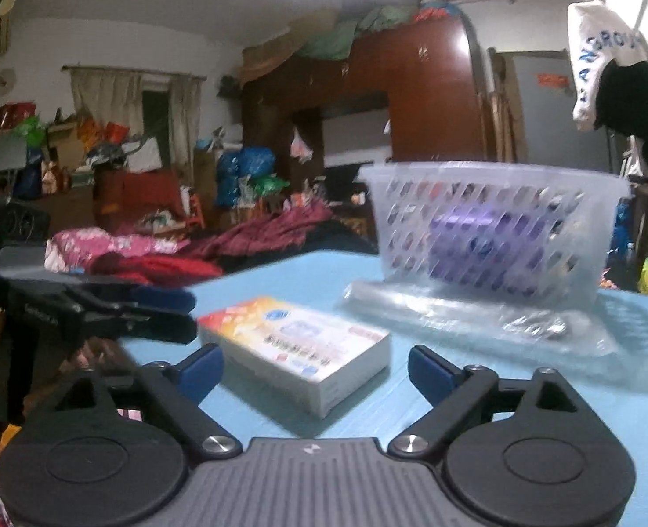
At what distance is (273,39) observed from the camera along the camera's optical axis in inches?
119.14

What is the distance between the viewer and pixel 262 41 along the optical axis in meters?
3.55

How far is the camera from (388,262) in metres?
0.34

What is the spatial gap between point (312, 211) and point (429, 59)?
1.70 m

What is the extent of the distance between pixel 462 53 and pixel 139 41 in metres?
3.43

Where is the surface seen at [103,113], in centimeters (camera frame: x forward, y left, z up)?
(261.9, 231.7, 160.6)

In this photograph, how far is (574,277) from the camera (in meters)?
0.21

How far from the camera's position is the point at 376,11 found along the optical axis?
2241 mm

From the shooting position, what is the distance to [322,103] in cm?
281.8

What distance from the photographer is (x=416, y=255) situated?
12.20 inches

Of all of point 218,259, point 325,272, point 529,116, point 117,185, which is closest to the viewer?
point 325,272

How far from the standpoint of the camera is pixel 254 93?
130.29 inches

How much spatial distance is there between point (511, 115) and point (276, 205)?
2.35 m

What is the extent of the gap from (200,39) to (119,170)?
2.19 metres

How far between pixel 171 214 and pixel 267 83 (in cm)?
173.1

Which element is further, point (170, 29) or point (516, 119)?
point (170, 29)

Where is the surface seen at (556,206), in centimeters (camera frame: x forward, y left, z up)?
(20.5, -18.0, 4.5)

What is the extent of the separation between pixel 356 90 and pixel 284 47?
1.11 meters

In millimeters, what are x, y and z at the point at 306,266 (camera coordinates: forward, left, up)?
(493, 26, -4)

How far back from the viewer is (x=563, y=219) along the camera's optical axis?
0.20m

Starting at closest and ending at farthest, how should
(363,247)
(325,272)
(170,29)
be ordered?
(325,272), (363,247), (170,29)

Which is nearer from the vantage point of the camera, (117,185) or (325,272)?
(325,272)

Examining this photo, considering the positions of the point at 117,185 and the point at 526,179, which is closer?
the point at 526,179
